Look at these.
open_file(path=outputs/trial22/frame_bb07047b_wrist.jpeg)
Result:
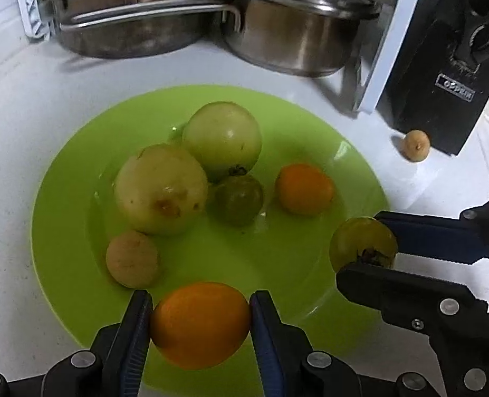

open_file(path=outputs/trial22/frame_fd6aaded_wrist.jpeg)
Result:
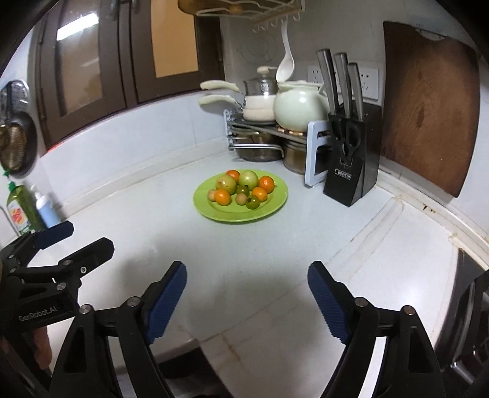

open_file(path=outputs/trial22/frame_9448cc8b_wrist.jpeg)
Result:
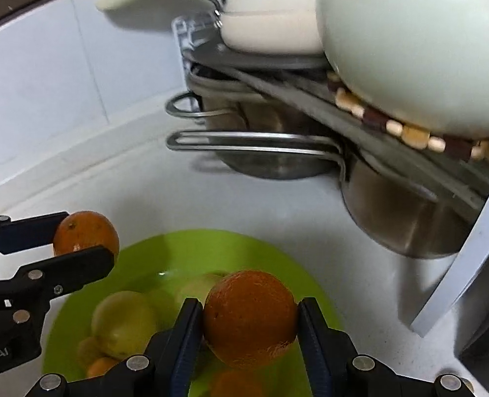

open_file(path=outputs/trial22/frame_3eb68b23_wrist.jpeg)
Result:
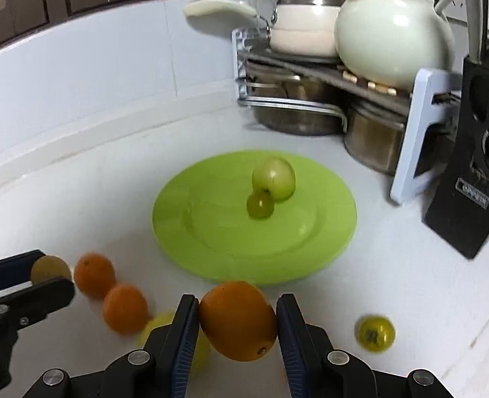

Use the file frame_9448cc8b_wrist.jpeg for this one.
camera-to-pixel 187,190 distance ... 0.338 meters
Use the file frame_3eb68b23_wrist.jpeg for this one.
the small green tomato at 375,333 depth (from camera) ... 0.182 meters
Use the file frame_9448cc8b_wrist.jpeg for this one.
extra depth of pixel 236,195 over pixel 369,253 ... 0.074 meters
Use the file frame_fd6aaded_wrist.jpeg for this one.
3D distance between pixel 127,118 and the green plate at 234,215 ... 0.487 meters
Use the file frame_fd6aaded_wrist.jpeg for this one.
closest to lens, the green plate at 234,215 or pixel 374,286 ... pixel 374,286
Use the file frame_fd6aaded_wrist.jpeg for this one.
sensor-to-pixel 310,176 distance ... 0.431 meters
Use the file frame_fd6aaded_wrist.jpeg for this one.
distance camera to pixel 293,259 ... 0.295 meters
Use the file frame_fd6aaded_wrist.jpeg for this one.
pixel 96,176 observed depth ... 0.490 meters
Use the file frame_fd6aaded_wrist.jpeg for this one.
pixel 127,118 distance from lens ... 0.470 meters
